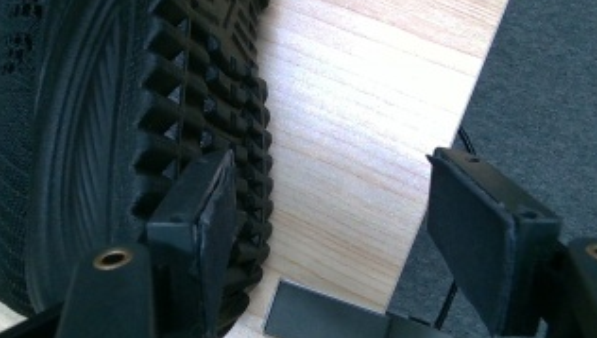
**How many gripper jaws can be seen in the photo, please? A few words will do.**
Two gripper jaws

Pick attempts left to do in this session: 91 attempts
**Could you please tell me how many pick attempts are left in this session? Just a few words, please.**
91 attempts

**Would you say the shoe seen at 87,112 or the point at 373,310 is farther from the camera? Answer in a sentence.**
When the shoe seen at 87,112 and the point at 373,310 are compared by camera distance, the farther is the point at 373,310.

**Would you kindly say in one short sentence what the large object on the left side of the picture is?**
It is a black shoe with a chunky, ridged sole.

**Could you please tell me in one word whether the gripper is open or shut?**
Open

